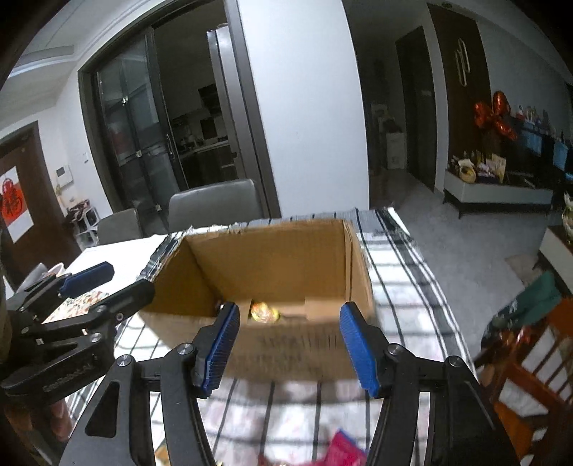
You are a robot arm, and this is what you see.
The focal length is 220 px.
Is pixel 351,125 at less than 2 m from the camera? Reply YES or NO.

YES

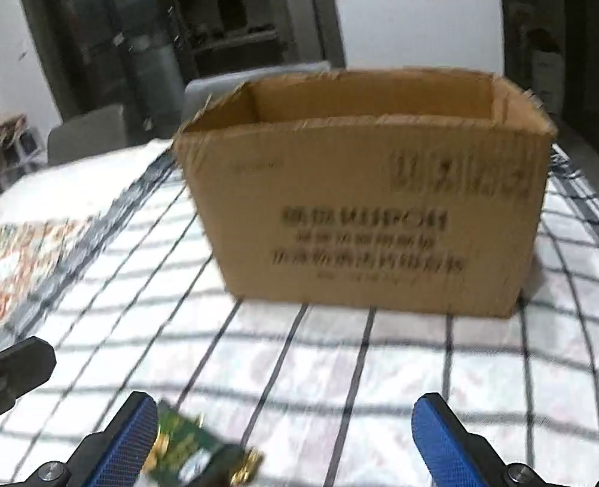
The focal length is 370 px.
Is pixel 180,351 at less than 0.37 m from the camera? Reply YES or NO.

YES

